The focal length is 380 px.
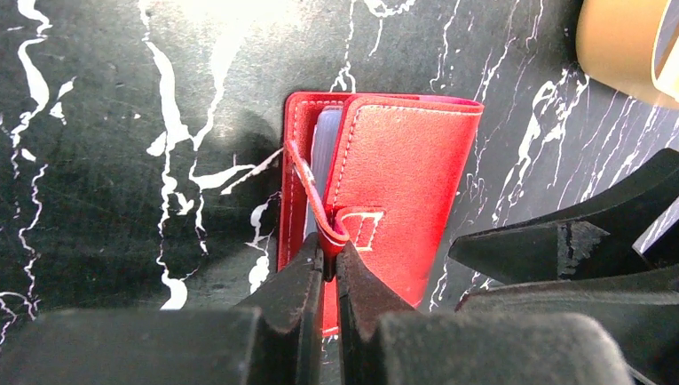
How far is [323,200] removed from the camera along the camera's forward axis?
0.137 meters

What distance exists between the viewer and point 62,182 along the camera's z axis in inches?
4.15

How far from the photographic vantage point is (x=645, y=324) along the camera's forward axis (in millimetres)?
148

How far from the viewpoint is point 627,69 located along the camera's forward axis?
0.206 m

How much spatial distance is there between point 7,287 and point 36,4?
77 millimetres

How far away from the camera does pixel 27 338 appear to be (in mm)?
32

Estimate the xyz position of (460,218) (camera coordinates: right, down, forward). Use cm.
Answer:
(7.2, 1.5, 22.9)

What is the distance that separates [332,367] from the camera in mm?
212

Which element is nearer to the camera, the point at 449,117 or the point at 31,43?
the point at 31,43

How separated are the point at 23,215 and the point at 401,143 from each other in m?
0.117

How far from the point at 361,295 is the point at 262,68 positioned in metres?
0.081

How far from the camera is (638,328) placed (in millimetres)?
150

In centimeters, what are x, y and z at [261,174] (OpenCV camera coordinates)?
(-2.9, -0.7, 14.1)

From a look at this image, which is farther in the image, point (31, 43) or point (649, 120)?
point (649, 120)

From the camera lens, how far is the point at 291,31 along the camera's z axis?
0.417ft

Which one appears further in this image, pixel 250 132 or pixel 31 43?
pixel 250 132

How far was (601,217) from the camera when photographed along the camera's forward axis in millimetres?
193

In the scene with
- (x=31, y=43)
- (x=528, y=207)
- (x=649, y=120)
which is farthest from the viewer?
(x=649, y=120)

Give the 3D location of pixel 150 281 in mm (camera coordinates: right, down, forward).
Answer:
(-66, 31, 132)

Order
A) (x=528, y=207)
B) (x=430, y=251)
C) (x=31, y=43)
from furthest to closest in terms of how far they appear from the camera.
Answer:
(x=528, y=207) > (x=430, y=251) > (x=31, y=43)

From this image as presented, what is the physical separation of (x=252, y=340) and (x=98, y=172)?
3.87 inches

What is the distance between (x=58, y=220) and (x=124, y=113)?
36mm

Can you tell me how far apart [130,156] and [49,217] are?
28 mm
